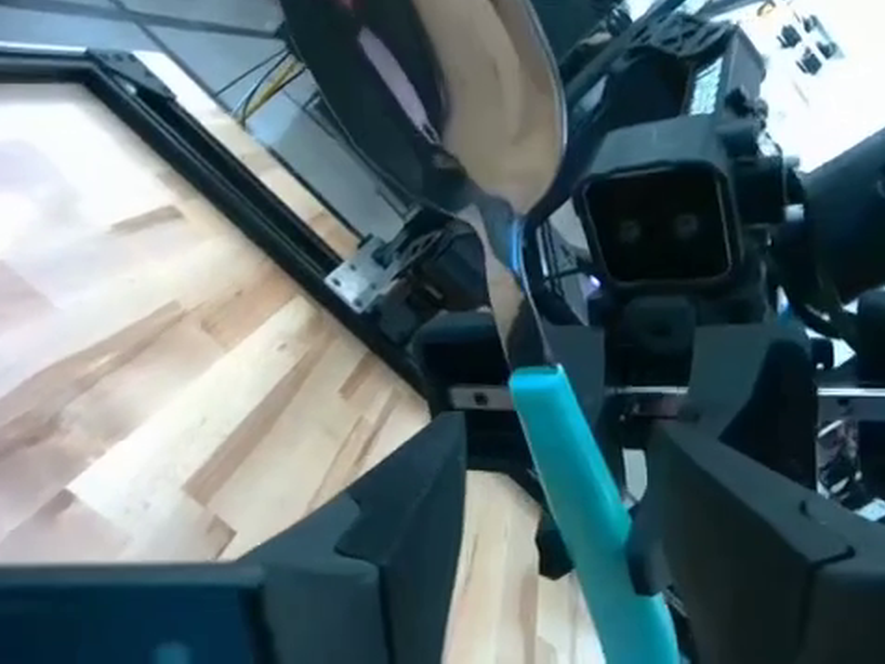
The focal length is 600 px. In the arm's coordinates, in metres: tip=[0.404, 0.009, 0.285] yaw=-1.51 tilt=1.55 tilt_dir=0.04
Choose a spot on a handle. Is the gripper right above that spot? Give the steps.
Handle: pixel (577, 482)
Spot straight below the gripper: (558, 442)
Gap right in the image: about 0.010 m
Gap up in the image: about 0.003 m
Image right, in the arm's axes = (cos(yaw), sin(yaw)) = (cos(-1.51), sin(-1.51)) = (0.061, -0.998)
Image up, in the arm's axes = (-sin(yaw), cos(yaw)) = (0.998, 0.061)
Move = gap right * image right + gap up * image up = 0.010 * (0.061, -0.998) + 0.003 * (0.998, 0.061) = (0.004, -0.010) m
Target = tip + move = (0.404, 0.009) + (0.004, -0.010) = (0.408, -0.001) m
Length of the move = sqrt(0.004^2 + (-0.010)^2) = 0.011 m
Lined up (within 0.02 m)? 0.011 < 0.02, so yes
